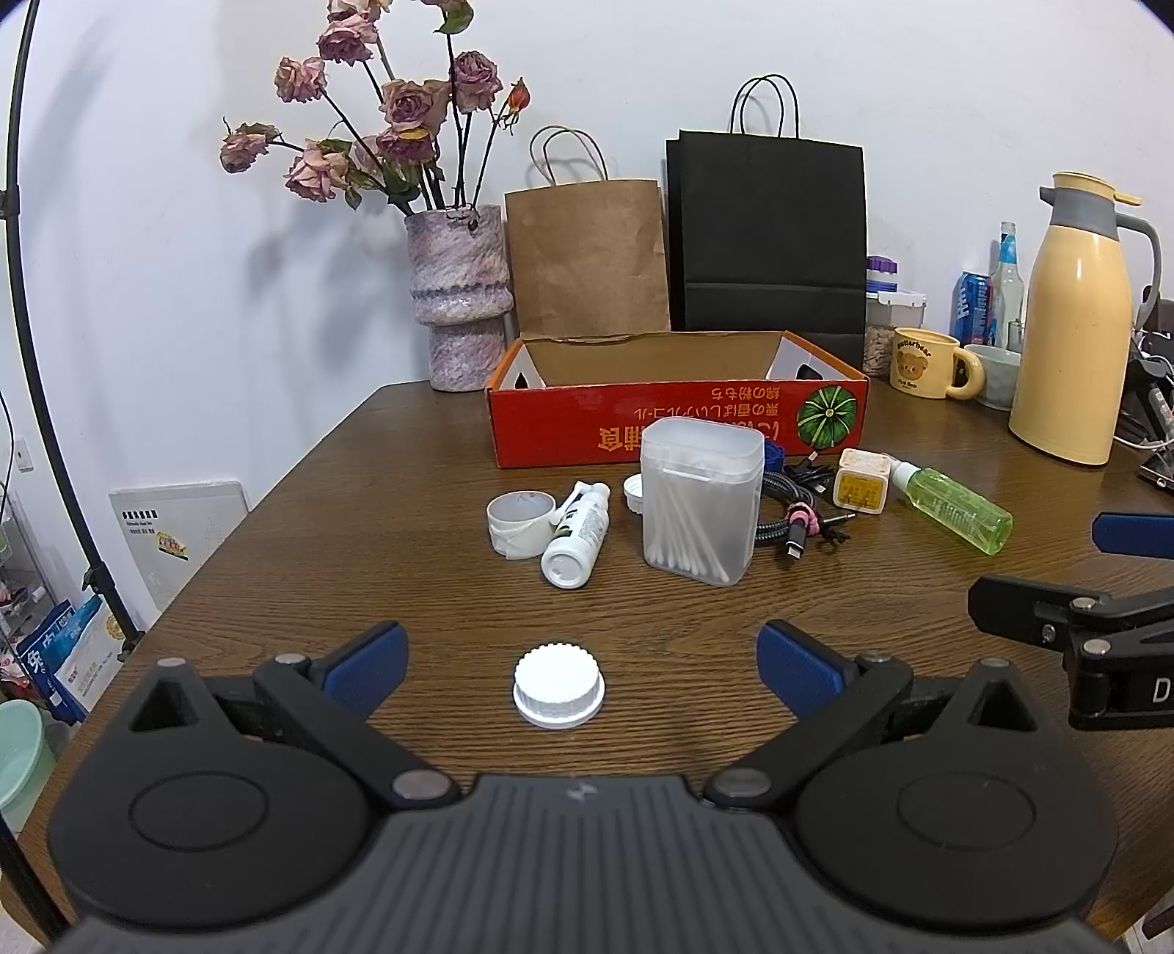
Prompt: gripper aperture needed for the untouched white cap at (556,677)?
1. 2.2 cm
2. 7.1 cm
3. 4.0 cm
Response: 3.

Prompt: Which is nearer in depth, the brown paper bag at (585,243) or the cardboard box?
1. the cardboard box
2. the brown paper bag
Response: 1.

